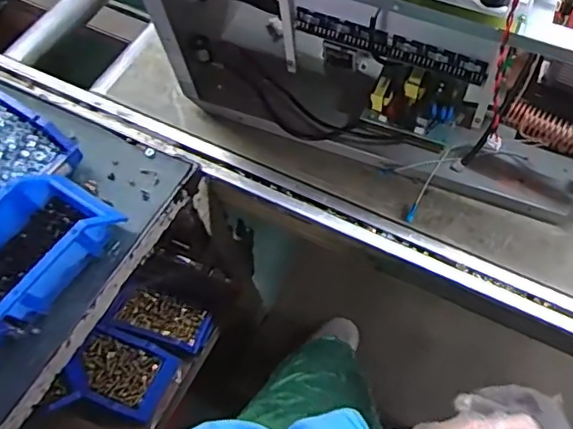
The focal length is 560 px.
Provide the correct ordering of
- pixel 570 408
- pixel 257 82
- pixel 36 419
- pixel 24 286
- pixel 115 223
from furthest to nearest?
pixel 570 408
pixel 36 419
pixel 257 82
pixel 115 223
pixel 24 286

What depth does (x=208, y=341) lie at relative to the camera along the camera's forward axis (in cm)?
101.9

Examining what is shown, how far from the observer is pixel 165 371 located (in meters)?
0.99

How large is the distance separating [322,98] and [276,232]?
0.53m

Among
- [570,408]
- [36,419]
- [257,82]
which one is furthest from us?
[570,408]

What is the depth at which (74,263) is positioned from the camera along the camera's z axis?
2.156 feet

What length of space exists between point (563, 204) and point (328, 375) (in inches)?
14.70

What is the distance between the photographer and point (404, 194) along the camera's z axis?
2.294 ft

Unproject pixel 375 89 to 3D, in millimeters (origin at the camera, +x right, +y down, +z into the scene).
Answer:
(116, -159, 693)

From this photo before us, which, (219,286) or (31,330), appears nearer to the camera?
(31,330)

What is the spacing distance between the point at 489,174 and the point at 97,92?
0.55 m

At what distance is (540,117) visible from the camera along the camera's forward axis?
58.4 centimetres

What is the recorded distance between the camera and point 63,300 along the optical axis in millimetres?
678

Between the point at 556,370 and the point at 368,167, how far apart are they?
74.0 cm

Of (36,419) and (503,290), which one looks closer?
(503,290)

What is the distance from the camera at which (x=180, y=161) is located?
74.2cm

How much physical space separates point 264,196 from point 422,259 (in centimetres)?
21.4

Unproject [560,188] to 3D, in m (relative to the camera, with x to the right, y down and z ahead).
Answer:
(0.347, -0.032, 0.659)

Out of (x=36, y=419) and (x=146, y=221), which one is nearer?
(x=146, y=221)

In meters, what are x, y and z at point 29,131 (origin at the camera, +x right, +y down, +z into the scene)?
(-0.289, -0.100, 0.716)

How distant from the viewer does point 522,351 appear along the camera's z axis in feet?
3.87

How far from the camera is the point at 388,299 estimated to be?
125.5 cm

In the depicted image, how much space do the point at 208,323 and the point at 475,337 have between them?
587mm
